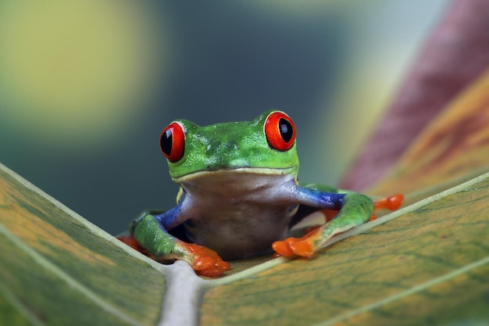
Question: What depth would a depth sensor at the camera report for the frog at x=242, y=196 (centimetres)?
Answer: 12.8 cm

